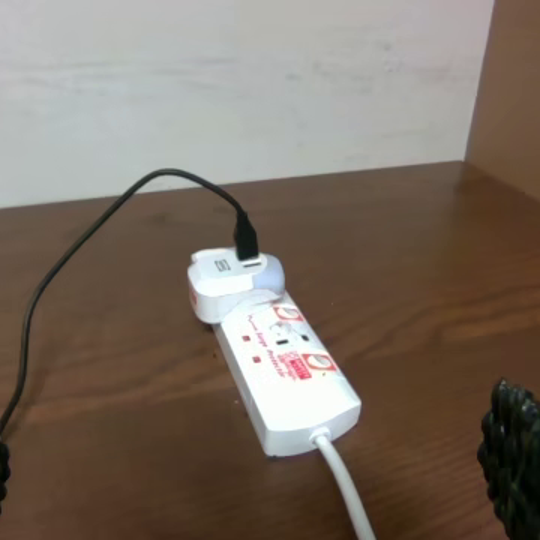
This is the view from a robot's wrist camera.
Q: What lateral offset separates the strip at (281, 368) from the gripper's fingertips (cm)? A rough figure will do. Digits only. Count right as positive.
A: 3
Q: In the approach direction, what's the distance between the fingertips and the strip at (281, 368) (cm)? A rough figure will do. Digits only.
A: 18
